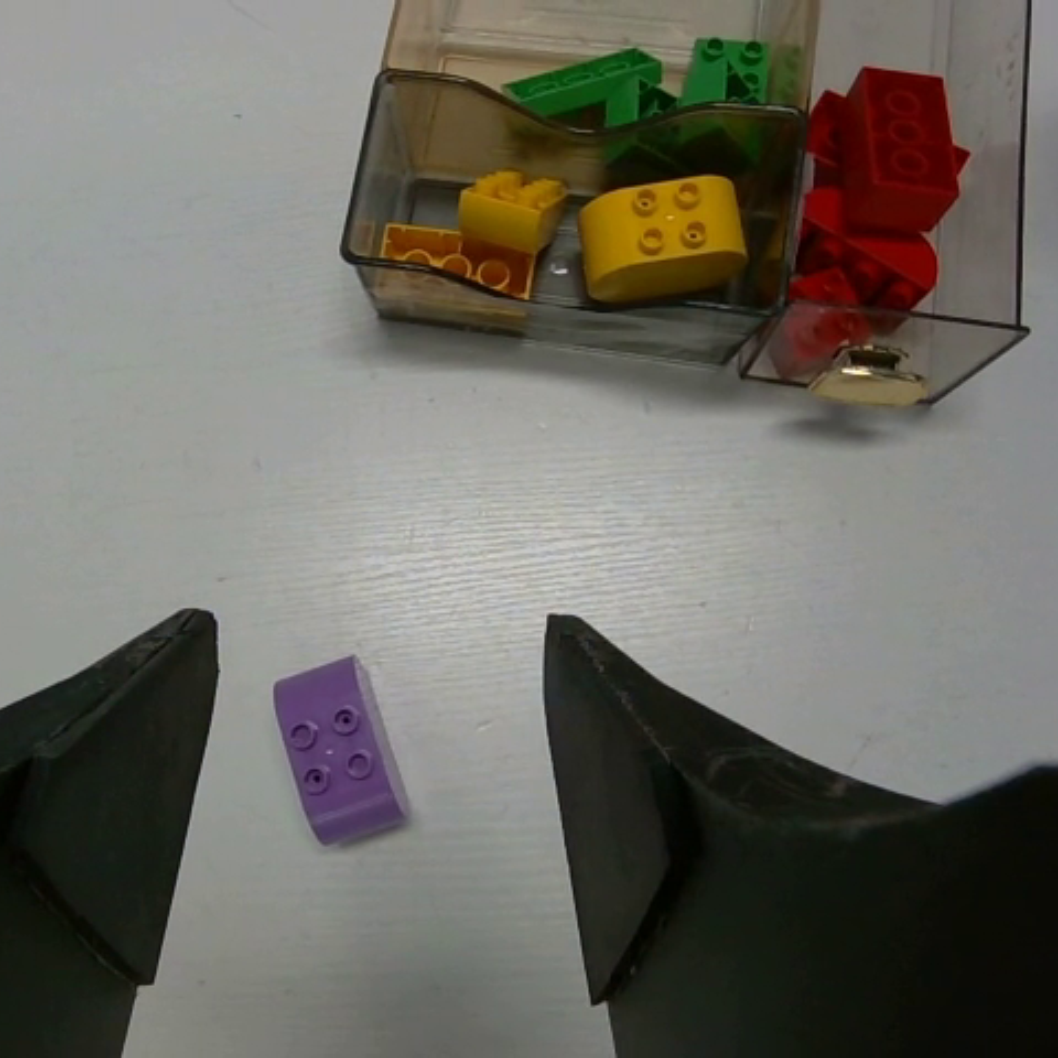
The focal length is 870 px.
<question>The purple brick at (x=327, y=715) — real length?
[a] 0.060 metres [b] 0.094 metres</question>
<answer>[a] 0.060 metres</answer>
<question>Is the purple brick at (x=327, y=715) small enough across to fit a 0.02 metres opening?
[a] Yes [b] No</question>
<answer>[b] No</answer>
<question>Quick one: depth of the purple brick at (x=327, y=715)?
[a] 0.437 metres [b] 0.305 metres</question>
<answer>[b] 0.305 metres</answer>
